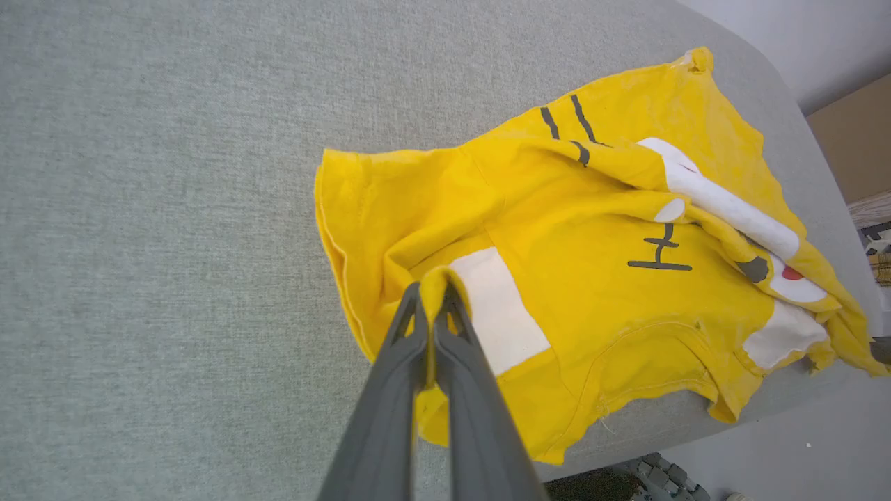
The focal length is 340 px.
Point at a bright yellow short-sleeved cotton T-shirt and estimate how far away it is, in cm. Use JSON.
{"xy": [592, 230], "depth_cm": 20.4}
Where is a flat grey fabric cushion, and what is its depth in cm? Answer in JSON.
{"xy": [175, 209], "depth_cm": 13.6}
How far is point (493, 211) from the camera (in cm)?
17.3
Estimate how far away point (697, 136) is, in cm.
27.3
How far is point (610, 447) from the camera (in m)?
0.215
